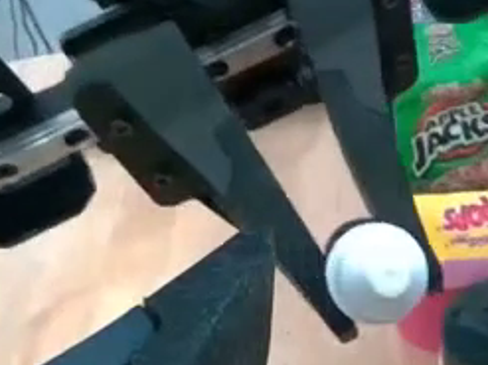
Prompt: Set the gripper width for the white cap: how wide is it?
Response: 1.8 centimeters

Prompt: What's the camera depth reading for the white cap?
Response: 11.2 centimeters

